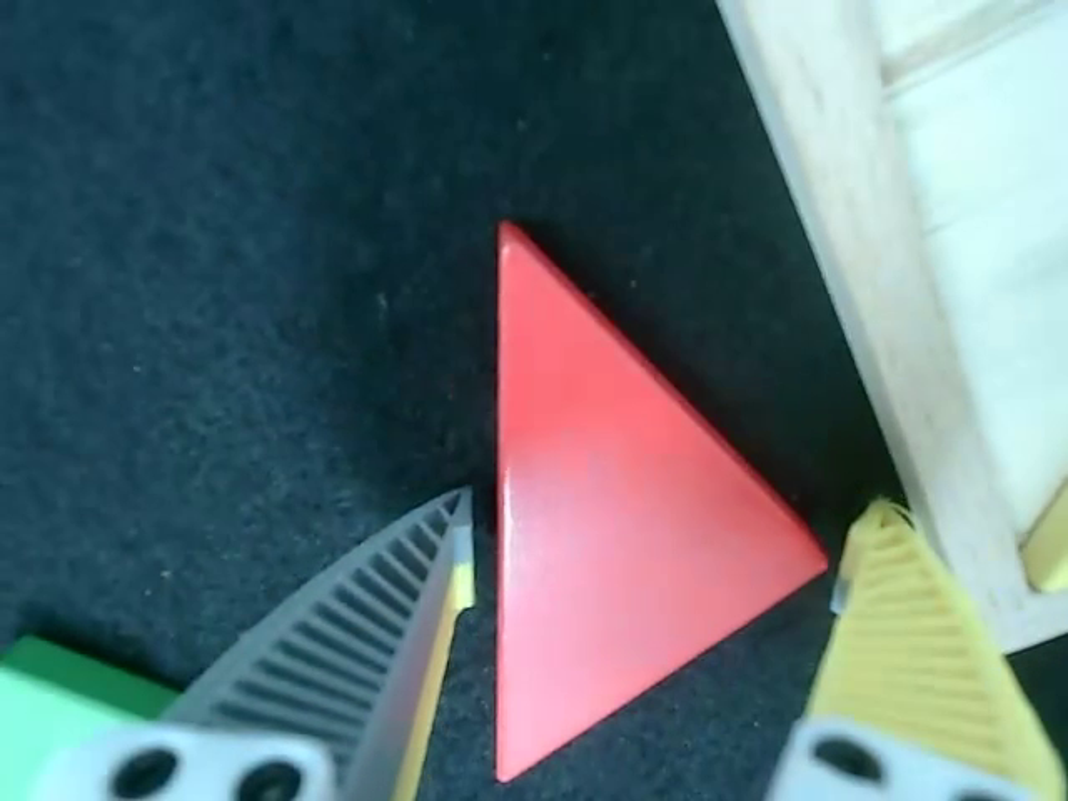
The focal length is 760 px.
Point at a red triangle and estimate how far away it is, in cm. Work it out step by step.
Location: (646, 543)
Edges: (500, 502), (782, 503)
Apparent span = sqrt((782 - 500)**2 + (503 - 502)**2) = 282 px
Physical span ~ 4.2 cm
Distance = focal length * physical span / apparent span = 760 * 4.2 / 282 = 11.3 cm
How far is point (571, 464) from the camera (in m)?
0.109
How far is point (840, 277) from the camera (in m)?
0.093
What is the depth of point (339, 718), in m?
0.080
